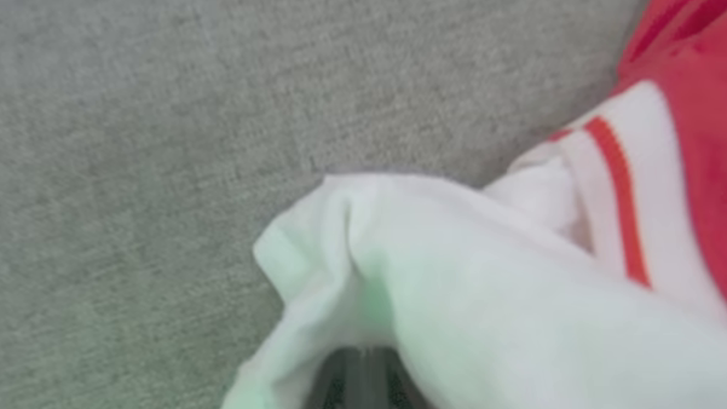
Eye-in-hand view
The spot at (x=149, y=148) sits 112 millimeters from the camera.
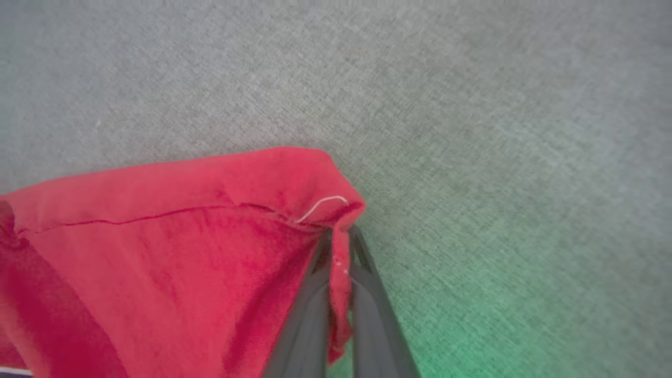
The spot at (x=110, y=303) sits 111 millimeters from the camera.
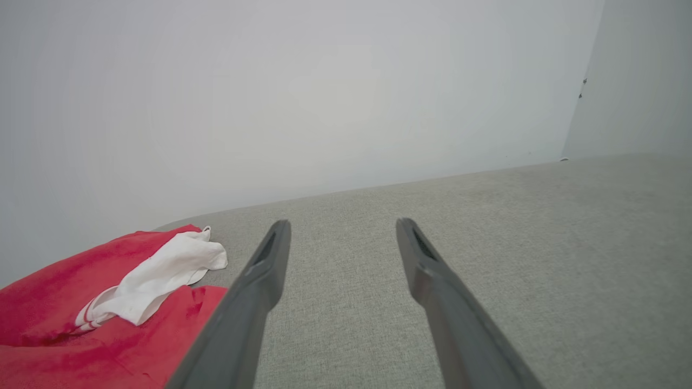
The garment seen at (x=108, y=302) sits 239 millimeters from the camera.
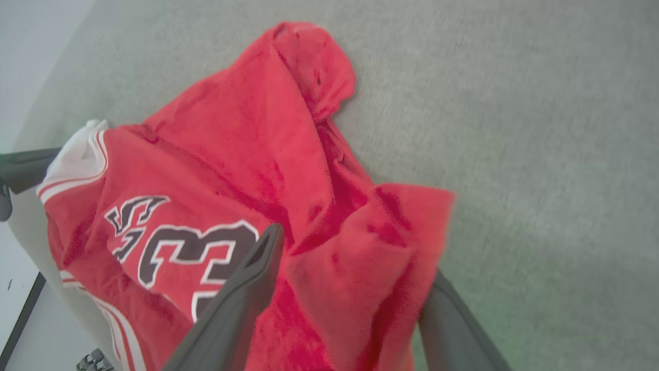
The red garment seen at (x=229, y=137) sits 193 millimeters from the camera.
